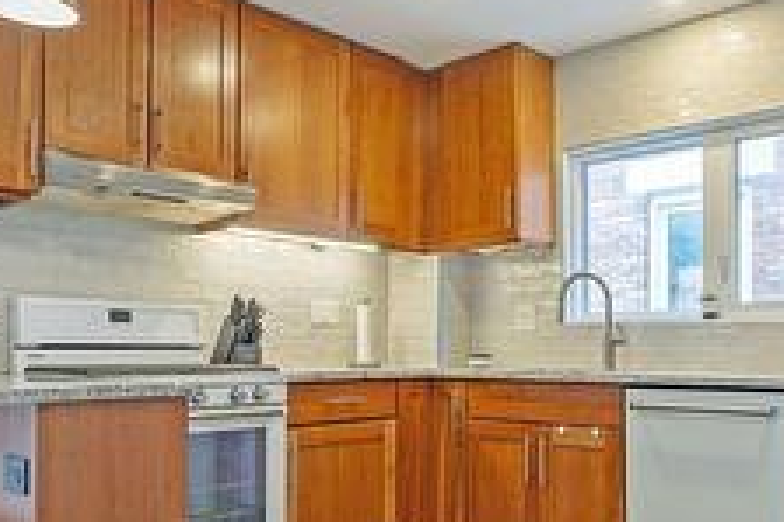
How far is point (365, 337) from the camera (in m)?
4.305
